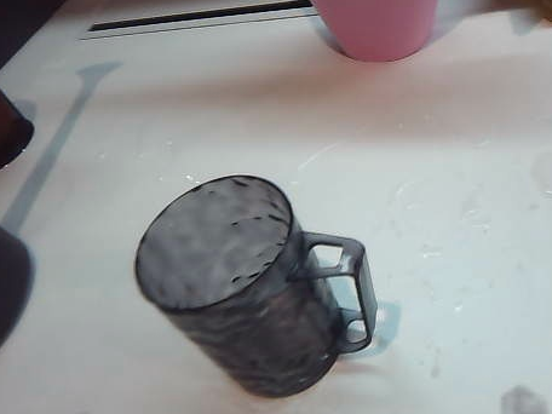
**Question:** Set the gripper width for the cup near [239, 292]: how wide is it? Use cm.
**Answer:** Best guess: 7.3 centimeters.

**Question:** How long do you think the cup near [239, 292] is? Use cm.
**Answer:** Probably 12.1 centimeters.

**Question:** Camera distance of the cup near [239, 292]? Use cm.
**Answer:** 22.6 centimeters or so.

